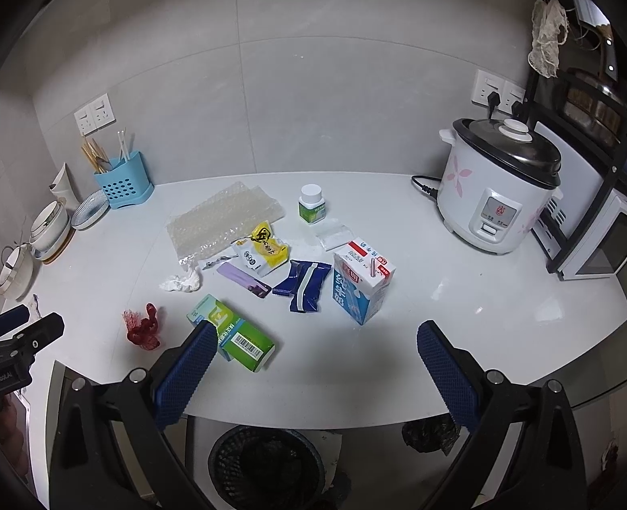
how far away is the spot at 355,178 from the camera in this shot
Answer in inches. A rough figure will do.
About 23 inches
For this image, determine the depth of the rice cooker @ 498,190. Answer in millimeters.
About 309 millimeters
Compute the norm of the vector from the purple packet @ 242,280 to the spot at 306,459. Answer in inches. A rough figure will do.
About 22 inches
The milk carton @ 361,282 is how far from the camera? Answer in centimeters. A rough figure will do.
About 28 centimeters
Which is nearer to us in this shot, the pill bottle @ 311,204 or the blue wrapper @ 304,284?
The blue wrapper
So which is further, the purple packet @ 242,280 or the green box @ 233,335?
The purple packet
